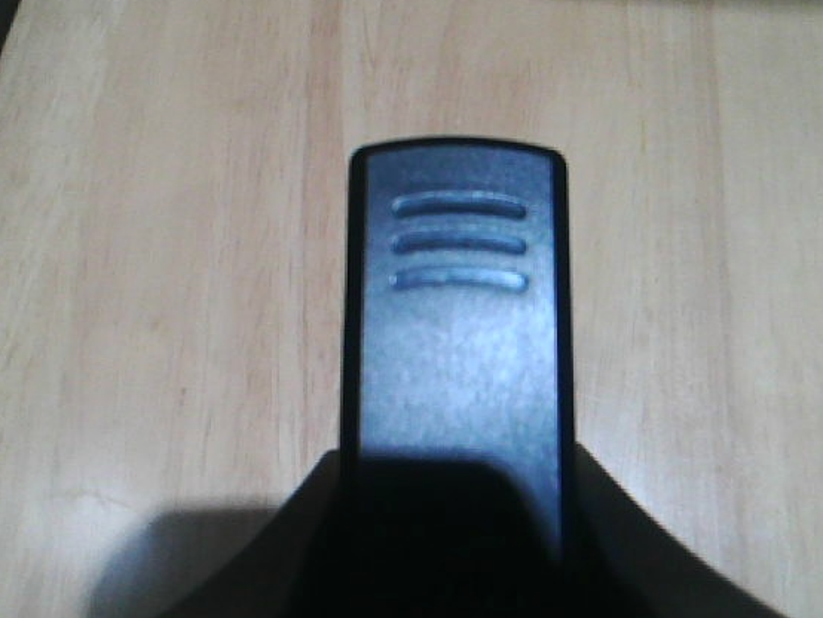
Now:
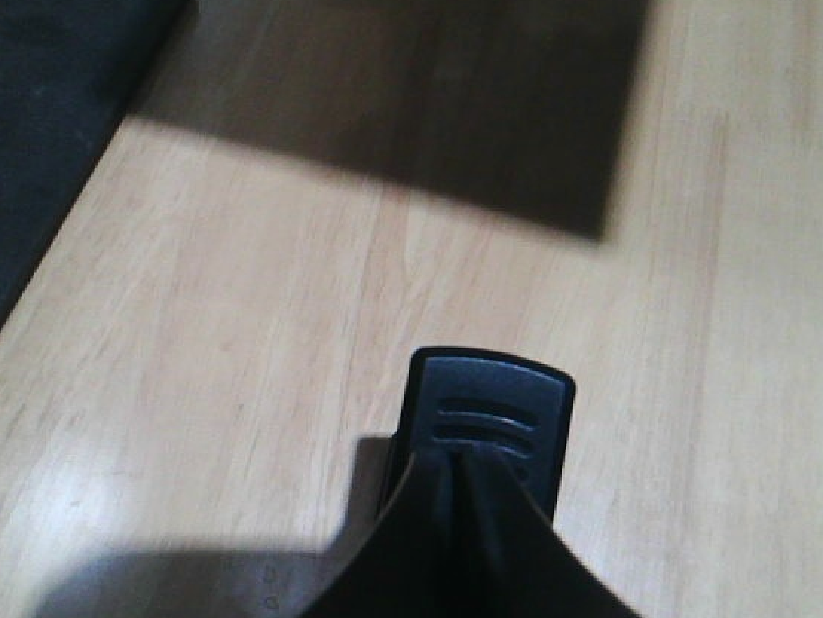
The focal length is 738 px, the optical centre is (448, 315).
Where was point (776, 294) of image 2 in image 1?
[797, 137]
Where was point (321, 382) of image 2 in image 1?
[274, 344]
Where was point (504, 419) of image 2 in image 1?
moved
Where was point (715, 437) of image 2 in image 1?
[752, 319]
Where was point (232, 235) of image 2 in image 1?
[138, 193]
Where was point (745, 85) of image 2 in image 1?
out of view
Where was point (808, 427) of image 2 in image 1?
out of view
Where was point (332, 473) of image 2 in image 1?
[304, 447]
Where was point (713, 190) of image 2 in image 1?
[701, 29]
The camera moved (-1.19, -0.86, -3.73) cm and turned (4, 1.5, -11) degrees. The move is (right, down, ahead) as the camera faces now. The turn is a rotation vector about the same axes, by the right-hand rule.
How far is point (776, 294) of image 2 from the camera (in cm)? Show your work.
In image 1: (797, 137)
Lens distortion: small
Corrected for the turn = (797, 137) rotated by (-4, -1.5, 11) degrees = (792, 258)
Shift in y = 258 - 294 = -36 px
Pixels from centre = 258 - 315 = -57 px
Depth = (focal length * move down - pixels from centre * move ahead) / shift = (738 * (-0.86) - (-57) * (-3.73)) / (-36) = (-634.68 - 212.61) / (-36) = -847.29 / (-36) = 23.5 cm
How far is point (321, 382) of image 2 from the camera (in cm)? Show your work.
In image 1: (274, 344)
Lens distortion: small
Corrected for the turn = (274, 344) rotated by (-4, -1.5, 11) degrees = (246, 360)
Shift in x = 246 - 321 = -75 px
Pixels from centre = 246 - 448 = -202 px
Depth = (focal length * move right - pixels from centre * move ahead) / shift = (738 * (-1.19) - (-202) * (-3.73)) / (-75) = (-878.22 - 753.46) / (-75) = -1631.68 / (-75) = 21.8 cm
